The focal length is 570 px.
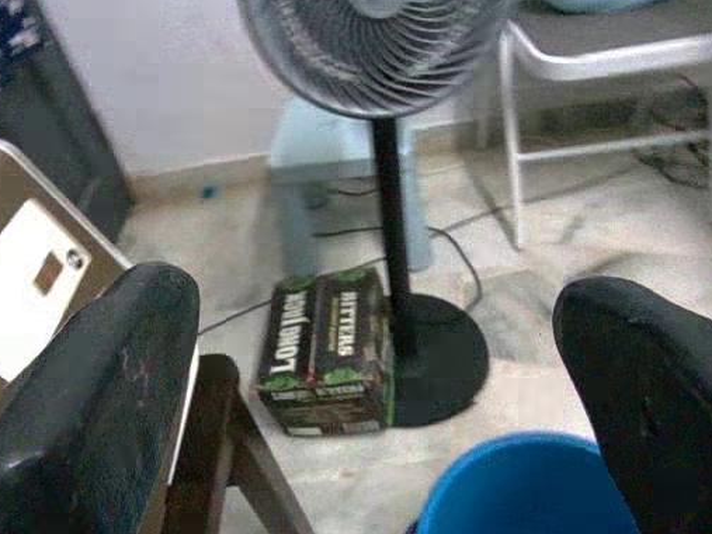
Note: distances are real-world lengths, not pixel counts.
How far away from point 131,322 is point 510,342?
0.99 metres

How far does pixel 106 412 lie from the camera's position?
64mm

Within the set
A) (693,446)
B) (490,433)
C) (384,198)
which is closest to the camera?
(693,446)

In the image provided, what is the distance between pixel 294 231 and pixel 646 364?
3.528ft

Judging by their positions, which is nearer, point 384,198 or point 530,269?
point 384,198

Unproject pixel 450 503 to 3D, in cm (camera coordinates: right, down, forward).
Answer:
(10.0, 25.3, 61.0)

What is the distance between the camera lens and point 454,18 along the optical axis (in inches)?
20.55

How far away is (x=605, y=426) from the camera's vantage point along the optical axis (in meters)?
0.09

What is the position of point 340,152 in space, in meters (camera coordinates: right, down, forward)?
(-0.030, -0.208, 1.040)

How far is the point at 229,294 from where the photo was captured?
117.8 cm

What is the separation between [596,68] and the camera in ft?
3.08

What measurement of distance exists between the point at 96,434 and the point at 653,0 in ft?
4.10

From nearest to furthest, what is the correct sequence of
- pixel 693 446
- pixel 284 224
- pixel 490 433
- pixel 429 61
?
pixel 693 446, pixel 429 61, pixel 490 433, pixel 284 224

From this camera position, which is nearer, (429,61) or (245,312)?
(429,61)

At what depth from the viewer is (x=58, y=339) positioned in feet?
0.23

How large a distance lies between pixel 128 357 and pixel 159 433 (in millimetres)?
20

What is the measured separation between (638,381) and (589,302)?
1.7 centimetres

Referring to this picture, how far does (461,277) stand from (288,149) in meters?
0.42

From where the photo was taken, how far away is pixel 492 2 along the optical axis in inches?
20.18

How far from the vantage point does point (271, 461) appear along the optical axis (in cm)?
64.5

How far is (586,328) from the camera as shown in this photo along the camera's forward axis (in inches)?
3.65

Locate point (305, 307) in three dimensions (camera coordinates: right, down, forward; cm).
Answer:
(-8.4, 6.6, 92.5)

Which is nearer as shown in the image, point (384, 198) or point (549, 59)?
point (384, 198)
